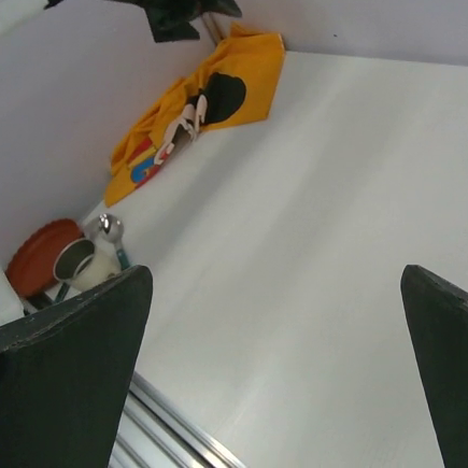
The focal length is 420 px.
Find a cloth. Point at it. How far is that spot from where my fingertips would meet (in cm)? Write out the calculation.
Where the fingertips would meet: pixel (275, 270), depth ≈ 14.9 cm
Cloth: pixel (229, 90), depth ≈ 91.5 cm
Ahead = object depth − fingertip depth = 91.5 − 14.9 = 76.6 cm
Right of the fingertips ≈ -11.9 cm
Down from the fingertips ≈ -28.6 cm
Total distance = √(ahead² + right² + down²) = √(76.6² + (-11.9)² + (-28.6)²) = 82.6 cm
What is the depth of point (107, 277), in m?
0.67
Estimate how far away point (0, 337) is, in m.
0.09
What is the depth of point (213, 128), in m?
0.88
